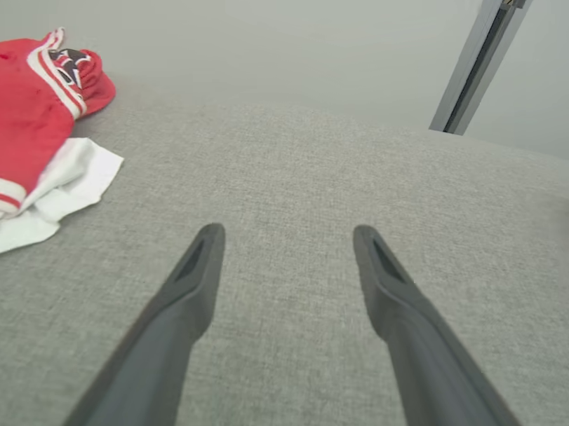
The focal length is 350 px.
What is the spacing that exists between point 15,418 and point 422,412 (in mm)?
126

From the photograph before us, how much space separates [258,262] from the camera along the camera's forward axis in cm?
16.6

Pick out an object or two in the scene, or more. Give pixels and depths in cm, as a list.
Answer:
- pale wall (273,32): 56.6 cm

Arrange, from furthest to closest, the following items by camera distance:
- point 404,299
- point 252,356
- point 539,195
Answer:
point 539,195
point 252,356
point 404,299

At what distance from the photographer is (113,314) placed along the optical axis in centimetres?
13.9

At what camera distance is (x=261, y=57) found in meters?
0.595

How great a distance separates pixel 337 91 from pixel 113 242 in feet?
1.748

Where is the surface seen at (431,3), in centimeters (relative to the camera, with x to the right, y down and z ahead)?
(22.5, -32.4, 50.7)

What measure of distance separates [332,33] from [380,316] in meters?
0.574

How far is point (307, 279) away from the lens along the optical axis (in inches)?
6.35

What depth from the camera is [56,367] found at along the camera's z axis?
0.122 metres

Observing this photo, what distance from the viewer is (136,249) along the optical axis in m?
0.165

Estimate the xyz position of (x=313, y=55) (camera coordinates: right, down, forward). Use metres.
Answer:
(0.049, -0.269, 0.579)

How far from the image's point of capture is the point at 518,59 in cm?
54.1

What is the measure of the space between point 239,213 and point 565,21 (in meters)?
0.630

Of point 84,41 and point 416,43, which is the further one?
point 84,41

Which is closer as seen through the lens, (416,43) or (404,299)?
(404,299)

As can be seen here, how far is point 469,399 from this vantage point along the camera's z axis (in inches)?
2.22
